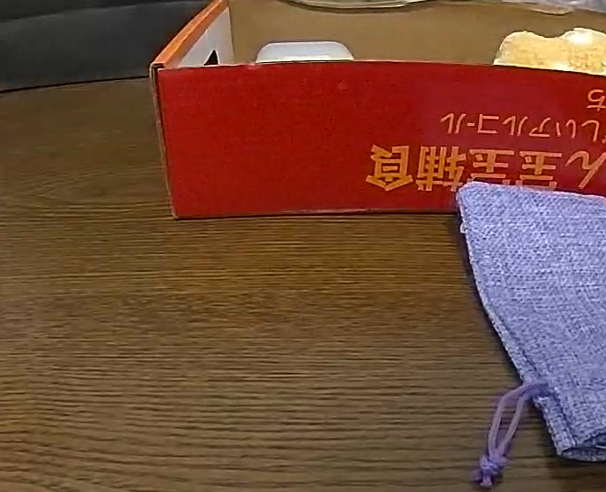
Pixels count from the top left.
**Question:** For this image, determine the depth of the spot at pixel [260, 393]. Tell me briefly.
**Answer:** Maybe 19.4 cm.

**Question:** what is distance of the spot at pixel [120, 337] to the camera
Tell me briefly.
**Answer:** Somewhere near 22.1 cm.

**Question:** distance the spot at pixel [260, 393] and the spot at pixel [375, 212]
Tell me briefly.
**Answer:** Approximately 12.4 cm.

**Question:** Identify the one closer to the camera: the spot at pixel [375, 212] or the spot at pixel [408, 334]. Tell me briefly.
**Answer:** The nearer one is the spot at pixel [408, 334].

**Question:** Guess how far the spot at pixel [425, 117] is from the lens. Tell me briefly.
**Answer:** 26.8 cm from the camera.

